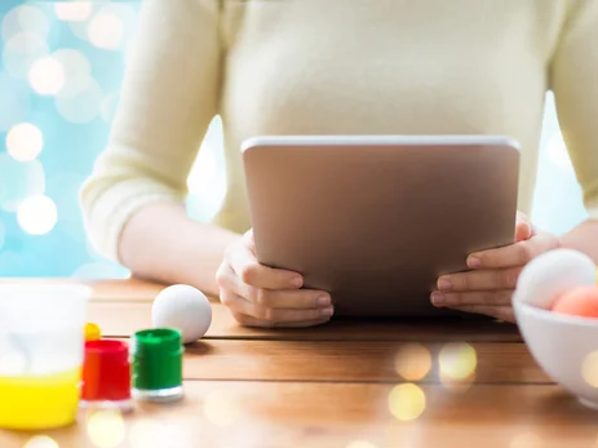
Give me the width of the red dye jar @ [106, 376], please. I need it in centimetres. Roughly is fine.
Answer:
3
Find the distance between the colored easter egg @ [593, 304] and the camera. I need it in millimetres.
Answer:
927
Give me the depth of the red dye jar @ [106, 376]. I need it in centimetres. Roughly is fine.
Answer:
96
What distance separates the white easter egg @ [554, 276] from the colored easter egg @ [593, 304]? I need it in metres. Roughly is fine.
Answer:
0.04
